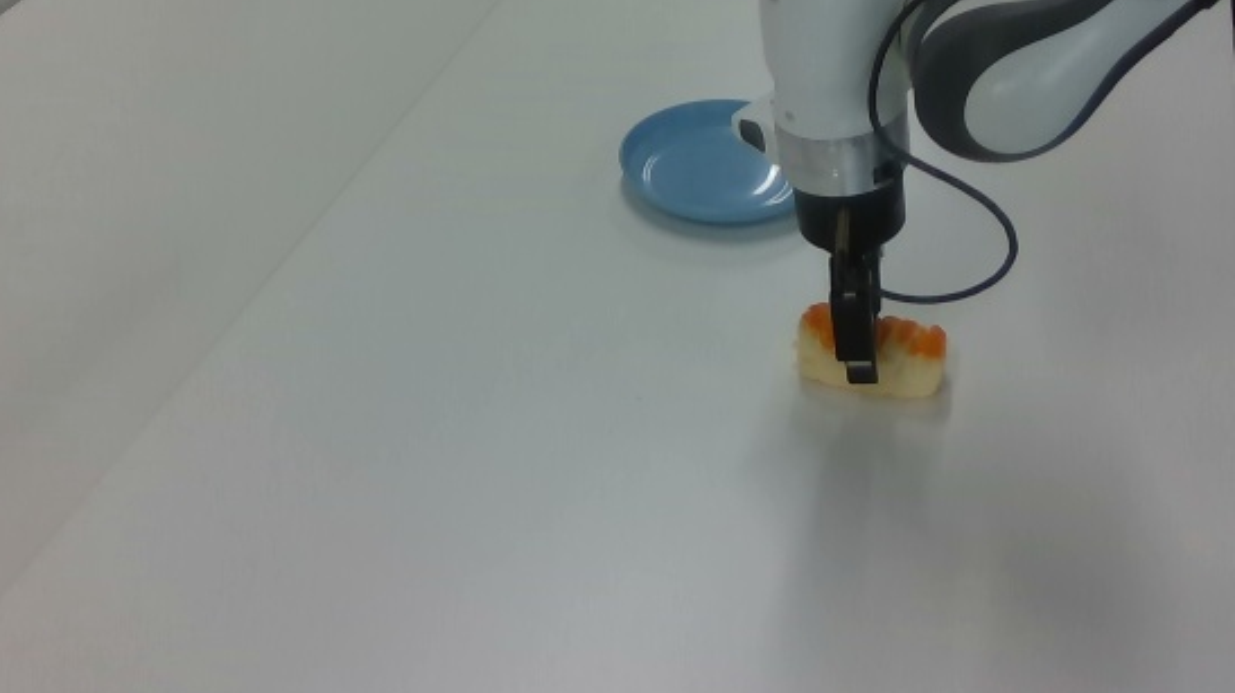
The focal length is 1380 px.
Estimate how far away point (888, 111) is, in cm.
88.3
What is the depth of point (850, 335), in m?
0.95
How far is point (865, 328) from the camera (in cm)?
94.7
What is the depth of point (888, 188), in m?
0.93
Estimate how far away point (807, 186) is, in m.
0.92
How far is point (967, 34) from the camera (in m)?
0.77
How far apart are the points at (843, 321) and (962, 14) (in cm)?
24.6
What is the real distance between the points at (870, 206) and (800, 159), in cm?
6.1
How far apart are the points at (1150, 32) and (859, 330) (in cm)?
28.2
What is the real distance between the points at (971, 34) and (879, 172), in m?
0.15
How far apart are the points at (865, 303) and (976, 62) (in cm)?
22.1
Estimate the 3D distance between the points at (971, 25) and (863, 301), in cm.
22.8
